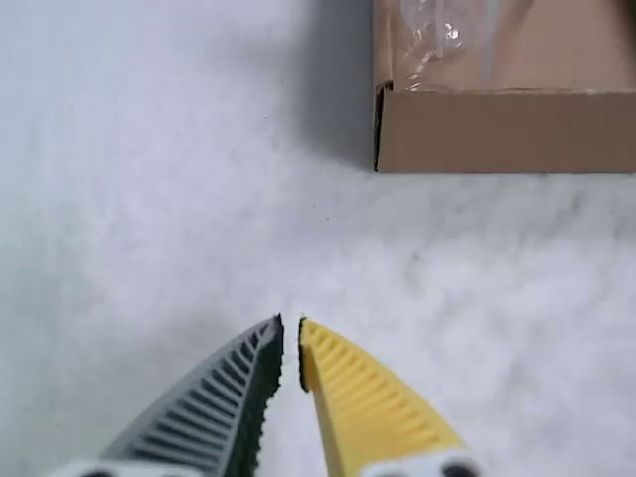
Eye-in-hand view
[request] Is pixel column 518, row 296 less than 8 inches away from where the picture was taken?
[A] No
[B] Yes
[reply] B
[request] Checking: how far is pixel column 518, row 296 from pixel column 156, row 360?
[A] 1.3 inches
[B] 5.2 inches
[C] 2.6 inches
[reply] B
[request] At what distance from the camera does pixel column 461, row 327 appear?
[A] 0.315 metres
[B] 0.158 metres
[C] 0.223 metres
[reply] B
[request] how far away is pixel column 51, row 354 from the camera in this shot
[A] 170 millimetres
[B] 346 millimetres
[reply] A
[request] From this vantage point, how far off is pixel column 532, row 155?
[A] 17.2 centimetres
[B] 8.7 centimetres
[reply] A
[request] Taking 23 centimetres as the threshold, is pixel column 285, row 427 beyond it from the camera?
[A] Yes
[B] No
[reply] B
